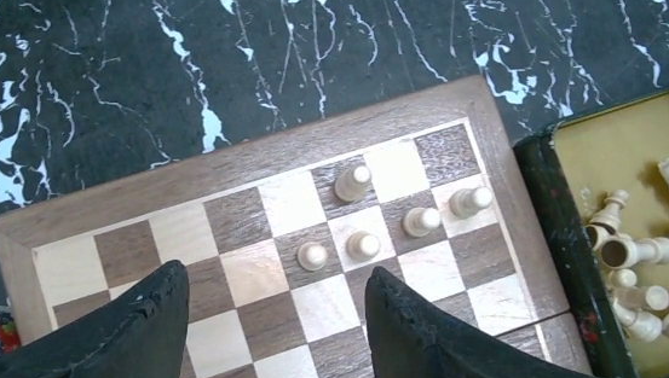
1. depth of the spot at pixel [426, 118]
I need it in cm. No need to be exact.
30 cm
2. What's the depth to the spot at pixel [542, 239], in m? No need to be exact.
0.30 m
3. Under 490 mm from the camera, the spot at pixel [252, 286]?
yes
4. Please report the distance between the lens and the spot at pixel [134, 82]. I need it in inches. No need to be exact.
12 in
